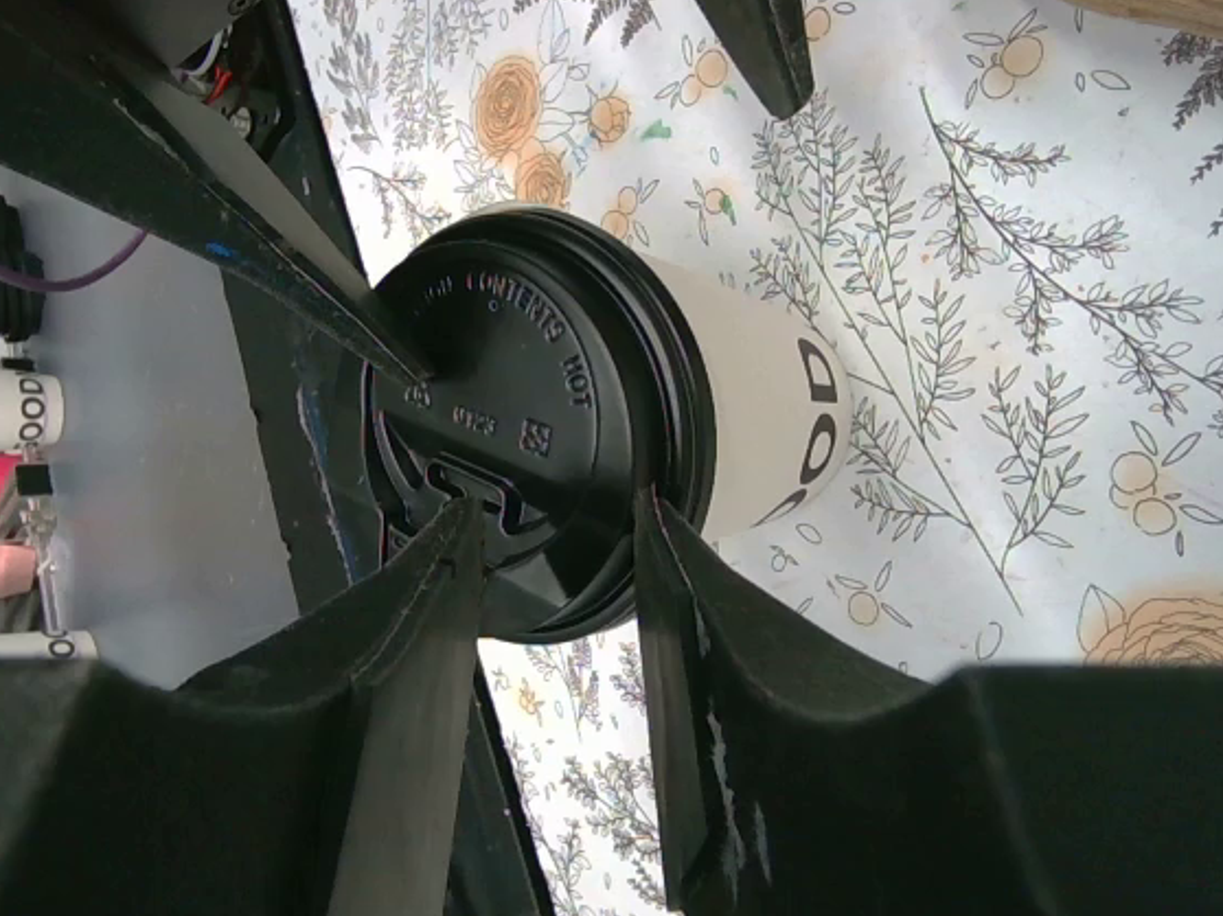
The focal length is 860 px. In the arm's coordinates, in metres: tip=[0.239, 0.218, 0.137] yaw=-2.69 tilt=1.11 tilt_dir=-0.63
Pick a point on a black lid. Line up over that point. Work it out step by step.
Black lid: pixel (568, 397)
Where the gripper would land: (587, 514)
Gap right in the picture ≈ -0.002 m
Gap up in the picture ≈ 0.020 m
Picture right, in the arm's axes = (cos(yaw), sin(yaw)) = (cos(-2.69), sin(-2.69)) = (-0.900, -0.436)
Picture up, in the arm's axes = (-sin(yaw), cos(yaw)) = (0.436, -0.900)
Move = gap right × picture right + gap up × picture up = -0.002 × (-0.900, -0.436) + 0.020 × (0.436, -0.900) = (0.011, -0.017) m
Goal = tip + move = (0.239, 0.218) + (0.011, -0.017) = (0.250, 0.201) m
Distance to move = √(0.011² + (-0.017)²) = 0.02025 m
Lined up to begin with (within 0.02 m)? 0.02025 ≥ 0.02, so no
